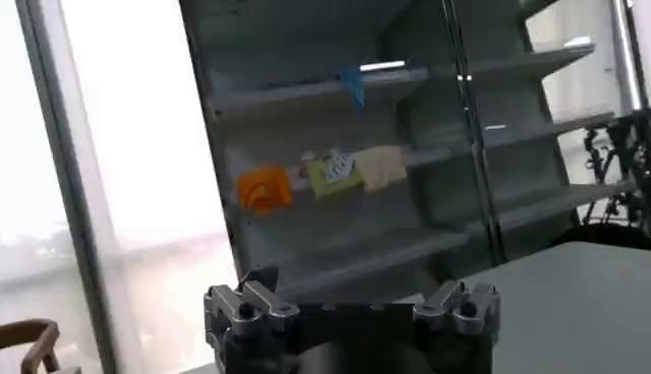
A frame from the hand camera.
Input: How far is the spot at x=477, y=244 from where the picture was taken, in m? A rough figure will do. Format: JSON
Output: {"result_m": 1.36}
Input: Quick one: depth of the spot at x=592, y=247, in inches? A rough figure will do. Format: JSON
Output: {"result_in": 30}
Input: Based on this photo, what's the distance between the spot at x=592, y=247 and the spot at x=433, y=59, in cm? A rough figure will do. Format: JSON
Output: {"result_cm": 90}
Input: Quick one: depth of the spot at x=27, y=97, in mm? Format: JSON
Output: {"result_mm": 1515}
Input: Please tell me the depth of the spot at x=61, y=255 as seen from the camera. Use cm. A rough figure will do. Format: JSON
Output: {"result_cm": 153}
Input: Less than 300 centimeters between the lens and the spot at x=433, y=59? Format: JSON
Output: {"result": true}
